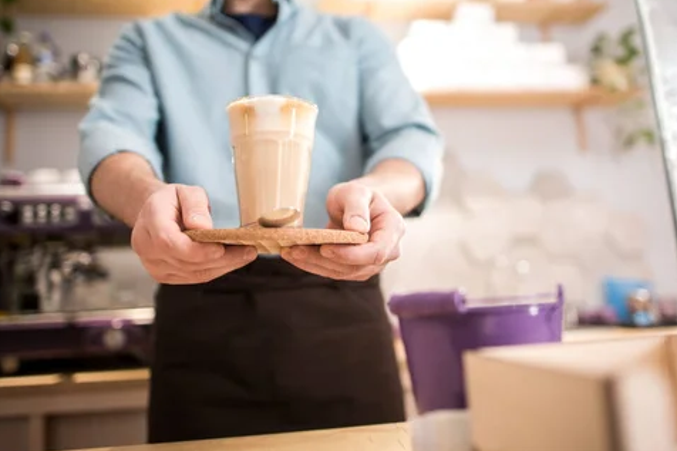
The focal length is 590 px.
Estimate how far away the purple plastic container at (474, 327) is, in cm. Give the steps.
Edge pixels: (387, 306), (564, 306)
Actual size ≈ 22.6 cm
Apparent size = 564 - 387 = 177 px
Distance = focal length * actual size / apparent size = 590 * 22.6 / 177 = 75.3 cm
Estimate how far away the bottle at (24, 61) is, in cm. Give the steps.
Edge pixels: (23, 32), (23, 84)
Actual size ≈ 22.7 cm
Apparent size = 84 - 32 = 52 px
Distance = focal length * actual size / apparent size = 590 * 22.7 / 52 = 257.6 cm
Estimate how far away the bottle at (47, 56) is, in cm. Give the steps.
Edge pixels: (44, 30), (45, 81)
Actual size ≈ 22.7 cm
Apparent size = sqrt((45 - 44)^2 + (81 - 30)^2) = 51 px
Distance = focal length * actual size / apparent size = 590 * 22.7 / 51 = 262.6 cm
